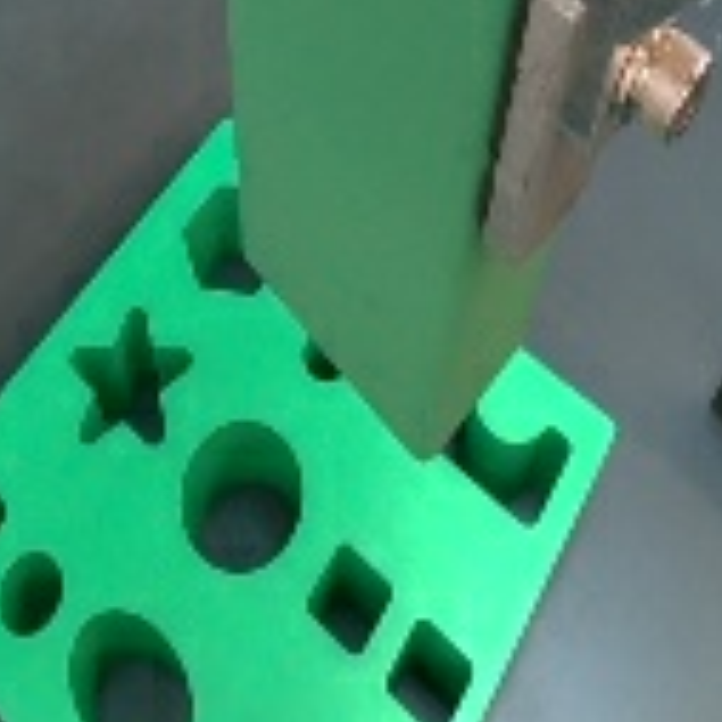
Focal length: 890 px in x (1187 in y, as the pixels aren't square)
how far away is pixel (x=190, y=611) from the camera in this shot
A. 6.5 in
B. 9.6 in
C. 4.4 in
D. 14.2 in
D.

how far away is pixel (x=14, y=332) from the camera in this shot
A. 33.1 in
B. 9.6 in
C. 17.8 in
D. 5.2 in
C.

how far away is the green board at (x=36, y=469) from the camera in this shot
A. 92.9 in
B. 15.0 in
C. 50.6 in
D. 27.5 in
B.

how far away is pixel (x=497, y=349) from the camera in this shot
A. 5.1 in
B. 7.3 in
C. 3.6 in
D. 10.4 in
B.

how far away is pixel (x=406, y=361) from the camera in this shot
A. 4.3 in
B. 2.7 in
C. 6.8 in
C.

how far away is pixel (x=605, y=650) from the camera in this shot
A. 11.6 in
B. 8.3 in
C. 16.2 in
C.

Estimate the camera's range to pixel (x=133, y=446).
A. 15.2 in
B. 7.8 in
A.

